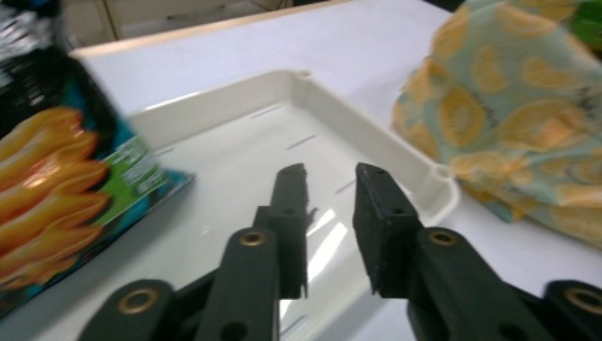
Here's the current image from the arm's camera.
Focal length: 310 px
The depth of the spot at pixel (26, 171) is 137 millimeters.
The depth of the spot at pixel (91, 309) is 176 millimeters.
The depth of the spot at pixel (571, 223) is 232 millimeters.
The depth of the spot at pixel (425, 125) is 268 millimeters.
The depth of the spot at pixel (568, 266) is 236 millimeters.
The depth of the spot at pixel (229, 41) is 418 millimeters.
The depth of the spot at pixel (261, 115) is 311 millimeters.
